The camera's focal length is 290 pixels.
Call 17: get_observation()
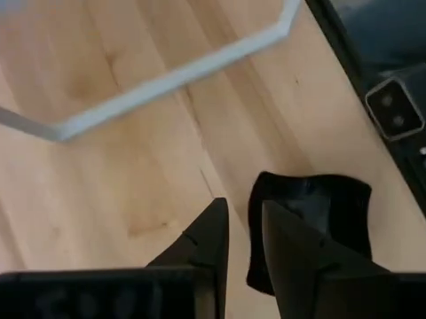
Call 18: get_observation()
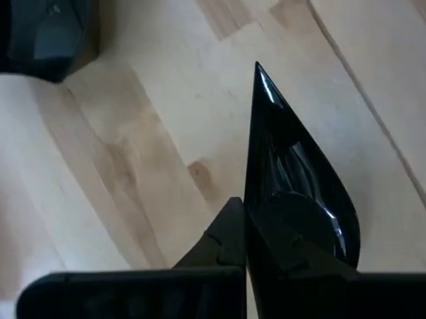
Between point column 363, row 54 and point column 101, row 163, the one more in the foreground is point column 363, row 54.
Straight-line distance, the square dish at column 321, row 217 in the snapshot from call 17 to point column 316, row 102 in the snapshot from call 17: 100 millimetres.
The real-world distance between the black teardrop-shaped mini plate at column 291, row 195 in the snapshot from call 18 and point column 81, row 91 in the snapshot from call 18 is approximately 119 millimetres.
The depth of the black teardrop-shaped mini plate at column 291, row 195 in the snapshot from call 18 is 123 millimetres.
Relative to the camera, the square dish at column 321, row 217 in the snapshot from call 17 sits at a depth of 218 millimetres.
